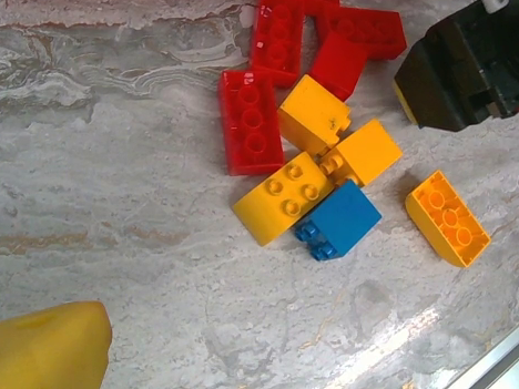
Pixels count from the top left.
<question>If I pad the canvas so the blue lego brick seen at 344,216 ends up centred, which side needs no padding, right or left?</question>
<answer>Left</answer>
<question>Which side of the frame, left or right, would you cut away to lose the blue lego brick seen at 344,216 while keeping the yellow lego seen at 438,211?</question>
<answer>Left</answer>
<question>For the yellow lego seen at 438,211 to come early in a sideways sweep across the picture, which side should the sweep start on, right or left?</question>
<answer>Right</answer>
